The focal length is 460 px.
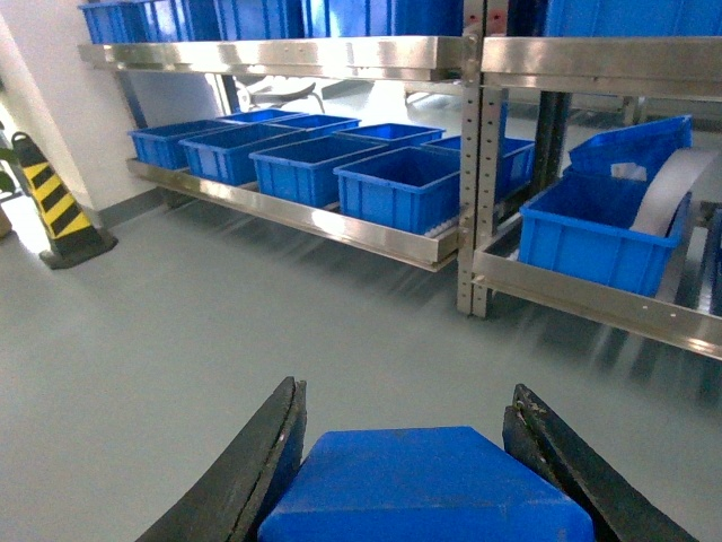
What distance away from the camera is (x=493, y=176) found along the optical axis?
1.284m

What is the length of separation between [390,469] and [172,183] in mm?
2441

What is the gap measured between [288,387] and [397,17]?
47.50 inches

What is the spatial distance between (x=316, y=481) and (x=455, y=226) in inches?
56.53

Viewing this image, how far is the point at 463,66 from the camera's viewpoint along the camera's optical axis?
117.0 cm

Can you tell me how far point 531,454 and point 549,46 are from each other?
104.8 centimetres

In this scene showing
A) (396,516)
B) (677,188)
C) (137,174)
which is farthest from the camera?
(137,174)

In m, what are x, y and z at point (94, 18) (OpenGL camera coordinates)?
(-1.243, 1.197, -2.043)

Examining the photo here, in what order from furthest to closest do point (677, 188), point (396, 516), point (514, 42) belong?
1. point (677, 188)
2. point (514, 42)
3. point (396, 516)

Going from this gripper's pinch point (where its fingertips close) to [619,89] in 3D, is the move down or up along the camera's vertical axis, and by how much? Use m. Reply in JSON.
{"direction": "up", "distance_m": 0.404}

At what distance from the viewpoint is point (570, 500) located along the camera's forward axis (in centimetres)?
7.1

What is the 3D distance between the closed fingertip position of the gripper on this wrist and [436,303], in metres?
1.653

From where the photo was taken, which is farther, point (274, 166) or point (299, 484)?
point (274, 166)

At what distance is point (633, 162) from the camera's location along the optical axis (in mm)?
1441

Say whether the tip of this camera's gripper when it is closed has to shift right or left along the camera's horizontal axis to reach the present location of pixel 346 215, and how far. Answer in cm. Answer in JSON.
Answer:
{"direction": "left", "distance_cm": 9.1}

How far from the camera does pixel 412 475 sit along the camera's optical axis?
78mm

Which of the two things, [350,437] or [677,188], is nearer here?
[350,437]

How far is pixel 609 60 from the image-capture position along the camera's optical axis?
34.31 inches

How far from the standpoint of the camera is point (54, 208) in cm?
223.2

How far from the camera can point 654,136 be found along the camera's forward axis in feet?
4.536

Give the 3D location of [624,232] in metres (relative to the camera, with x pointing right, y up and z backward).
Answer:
(0.585, 0.118, -1.040)

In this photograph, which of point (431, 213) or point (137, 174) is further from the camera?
point (137, 174)

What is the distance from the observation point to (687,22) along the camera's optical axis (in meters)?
0.807

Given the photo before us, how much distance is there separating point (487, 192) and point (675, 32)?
583 mm

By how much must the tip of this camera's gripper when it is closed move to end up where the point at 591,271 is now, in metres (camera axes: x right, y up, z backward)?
(0.546, 0.052, -1.035)

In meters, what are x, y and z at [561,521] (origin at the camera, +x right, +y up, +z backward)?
(0.030, -0.038, -0.072)

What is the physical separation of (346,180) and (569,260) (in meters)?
0.761
